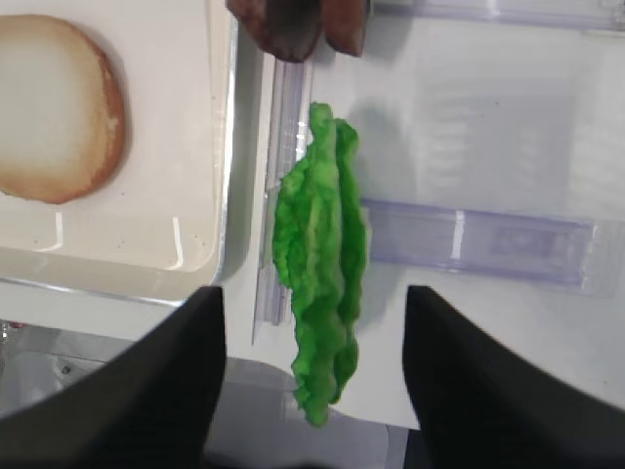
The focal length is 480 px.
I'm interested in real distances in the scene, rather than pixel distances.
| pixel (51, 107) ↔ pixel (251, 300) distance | 5.7 inches |
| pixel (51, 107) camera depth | 9.6 inches |
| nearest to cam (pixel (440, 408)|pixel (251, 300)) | pixel (440, 408) |
